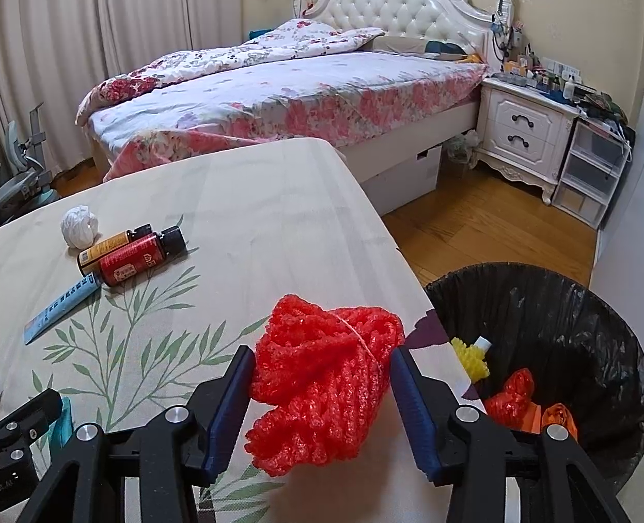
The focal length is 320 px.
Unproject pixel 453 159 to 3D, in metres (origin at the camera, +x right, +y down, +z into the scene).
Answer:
(0.663, -0.522, 1.467)

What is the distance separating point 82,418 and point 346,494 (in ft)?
0.49

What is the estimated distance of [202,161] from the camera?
362 millimetres

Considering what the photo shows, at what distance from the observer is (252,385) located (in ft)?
0.33

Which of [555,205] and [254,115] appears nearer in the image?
[254,115]

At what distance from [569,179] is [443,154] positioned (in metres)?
0.73

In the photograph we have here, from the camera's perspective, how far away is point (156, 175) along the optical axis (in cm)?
34.9

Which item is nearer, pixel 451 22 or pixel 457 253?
pixel 457 253

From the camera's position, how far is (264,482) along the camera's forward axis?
0.11m

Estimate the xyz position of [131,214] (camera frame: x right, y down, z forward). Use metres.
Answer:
(-0.198, -0.051, 0.288)

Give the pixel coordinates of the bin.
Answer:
(622,354)

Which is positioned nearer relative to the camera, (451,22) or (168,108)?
(168,108)

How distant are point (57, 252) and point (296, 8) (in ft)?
9.95

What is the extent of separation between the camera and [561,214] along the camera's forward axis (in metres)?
1.35

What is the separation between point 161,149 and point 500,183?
168.7cm

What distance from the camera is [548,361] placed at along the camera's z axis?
266mm

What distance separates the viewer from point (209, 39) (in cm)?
235.5

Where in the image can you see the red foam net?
[323,381]

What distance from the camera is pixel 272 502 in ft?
0.35
